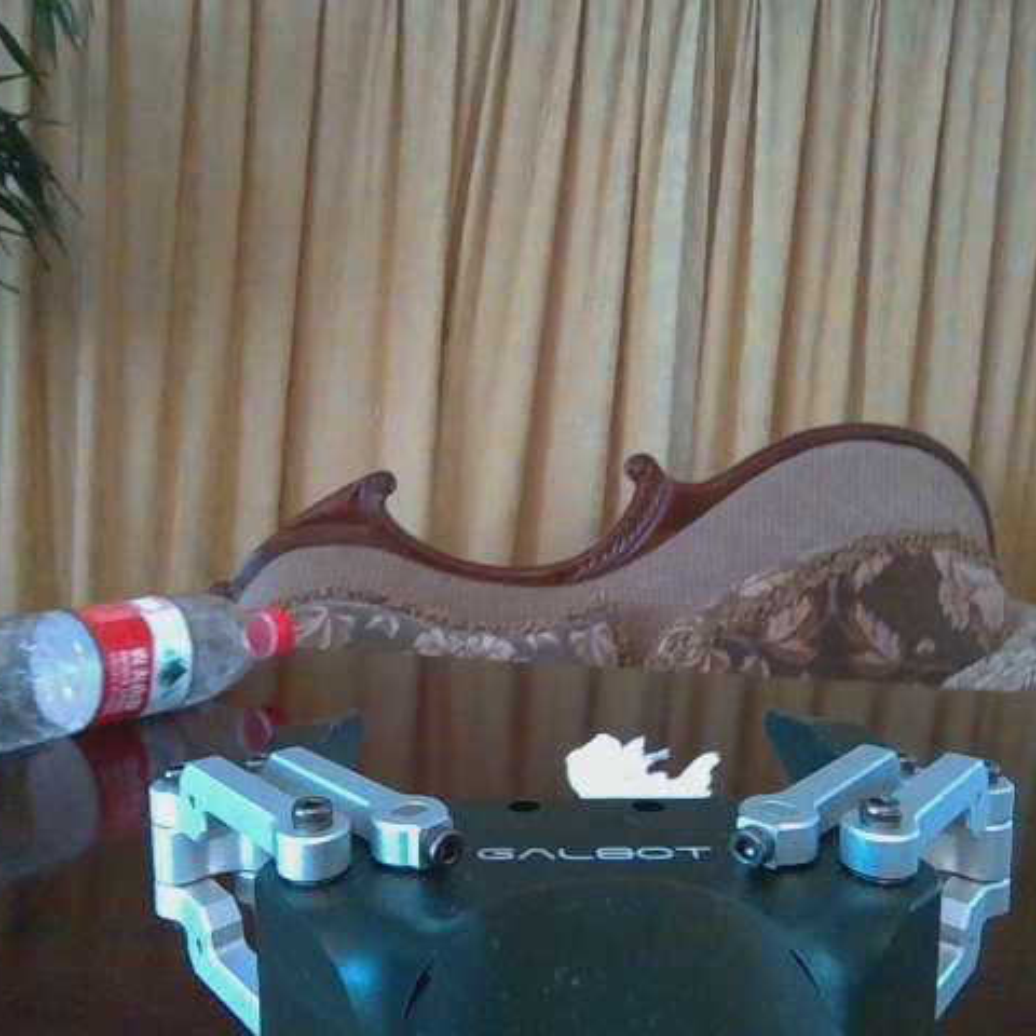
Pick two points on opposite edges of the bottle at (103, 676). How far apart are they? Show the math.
True size ≈ 5.8 cm
Edge pixels: (87, 609), (114, 720)
Apparent size = √((114 − 87)² + (720 − 609)²) = 114 px
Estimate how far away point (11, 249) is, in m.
2.172
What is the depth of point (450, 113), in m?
2.210
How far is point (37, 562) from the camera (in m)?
2.252
